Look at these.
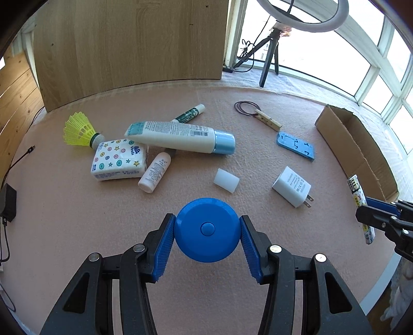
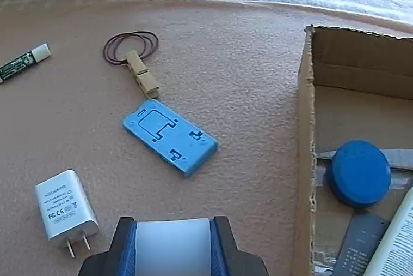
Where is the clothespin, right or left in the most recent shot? Left.
